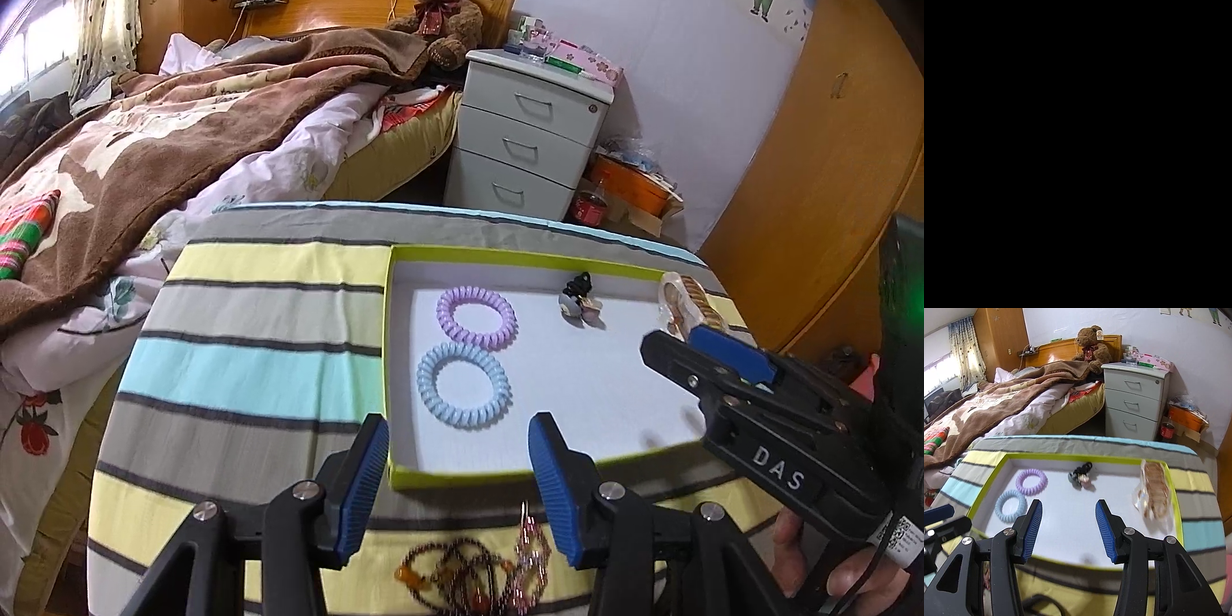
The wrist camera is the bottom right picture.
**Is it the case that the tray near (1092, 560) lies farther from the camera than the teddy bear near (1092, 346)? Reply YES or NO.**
NO

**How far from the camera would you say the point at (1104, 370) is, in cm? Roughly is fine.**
79 centimeters

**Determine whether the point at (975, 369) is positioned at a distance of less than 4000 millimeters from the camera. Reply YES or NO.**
YES

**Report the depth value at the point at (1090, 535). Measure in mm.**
164 millimeters

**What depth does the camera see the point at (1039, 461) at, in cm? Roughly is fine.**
25 centimeters

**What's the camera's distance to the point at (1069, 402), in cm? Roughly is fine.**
79 centimeters

